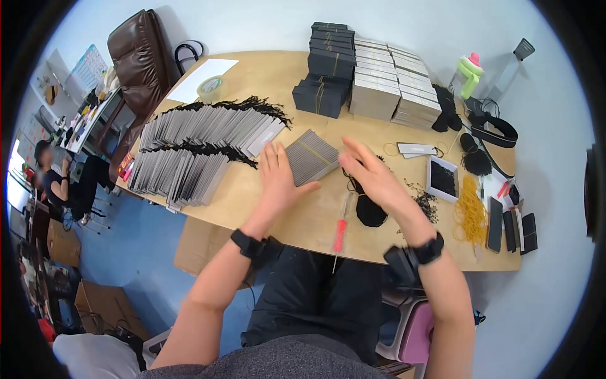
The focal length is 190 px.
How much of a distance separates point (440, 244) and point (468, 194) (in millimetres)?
312

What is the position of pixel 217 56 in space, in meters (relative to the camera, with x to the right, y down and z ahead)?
(-0.421, -0.671, 0.698)

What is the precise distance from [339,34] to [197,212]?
2.273ft

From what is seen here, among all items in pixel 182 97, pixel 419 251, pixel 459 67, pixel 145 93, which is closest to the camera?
pixel 419 251

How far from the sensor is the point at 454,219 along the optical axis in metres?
0.389

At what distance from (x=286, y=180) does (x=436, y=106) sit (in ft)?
1.510

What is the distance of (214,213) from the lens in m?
0.412

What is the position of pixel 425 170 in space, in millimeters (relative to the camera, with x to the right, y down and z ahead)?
(325, -63, 445)

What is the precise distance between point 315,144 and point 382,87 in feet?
0.812

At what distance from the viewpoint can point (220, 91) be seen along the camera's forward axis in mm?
550

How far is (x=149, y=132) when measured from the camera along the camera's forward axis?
0.498m

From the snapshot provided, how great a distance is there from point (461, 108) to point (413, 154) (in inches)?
16.68

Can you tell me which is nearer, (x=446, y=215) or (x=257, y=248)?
(x=257, y=248)

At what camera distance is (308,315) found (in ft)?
1.434

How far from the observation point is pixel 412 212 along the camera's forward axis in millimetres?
242

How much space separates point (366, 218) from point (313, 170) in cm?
15.0

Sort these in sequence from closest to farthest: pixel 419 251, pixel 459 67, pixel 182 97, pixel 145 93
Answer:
pixel 419 251 → pixel 459 67 → pixel 182 97 → pixel 145 93

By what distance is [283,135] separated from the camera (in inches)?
19.48

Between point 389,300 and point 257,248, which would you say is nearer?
point 257,248

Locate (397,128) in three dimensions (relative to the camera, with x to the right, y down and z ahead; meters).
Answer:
(0.274, -0.192, 0.500)

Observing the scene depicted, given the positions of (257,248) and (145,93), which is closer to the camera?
(257,248)

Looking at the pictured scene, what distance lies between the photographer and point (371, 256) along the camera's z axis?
14.60 inches

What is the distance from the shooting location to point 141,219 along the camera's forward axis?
105.5 cm
